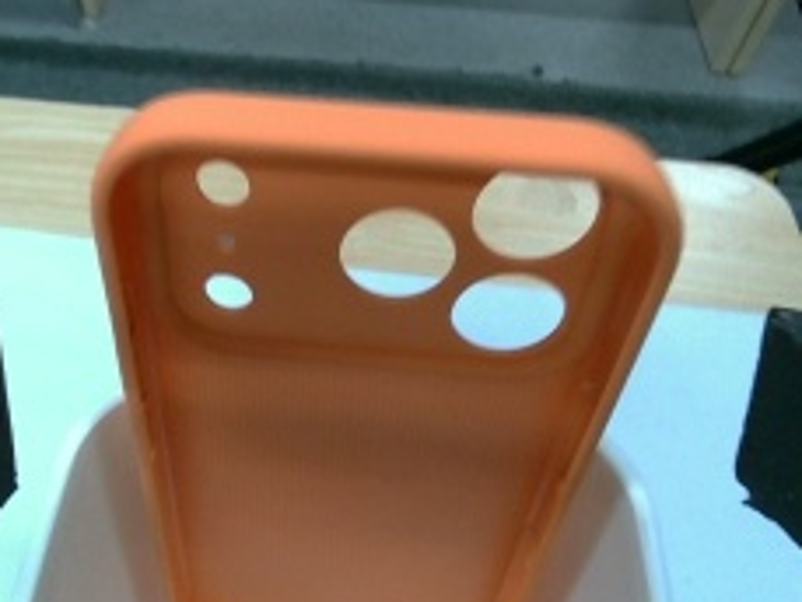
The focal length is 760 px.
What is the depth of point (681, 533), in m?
0.211
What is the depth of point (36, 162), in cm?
33.5
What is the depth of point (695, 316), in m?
0.259
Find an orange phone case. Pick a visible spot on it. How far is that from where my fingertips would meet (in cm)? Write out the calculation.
Where the fingertips would meet: at (363, 330), depth ≈ 11.2 cm
Orange phone case: at (369, 435), depth ≈ 12.4 cm
Forward = object depth − fingertip depth = 12.4 − 11.2 = 1.2 cm
Right of the fingertips ≈ 0.2 cm
Down from the fingertips ≈ 1.8 cm
Total distance = √(forward² + right² + down²) = √(1.2² + 0.2² + 1.8²) = 2.2 cm
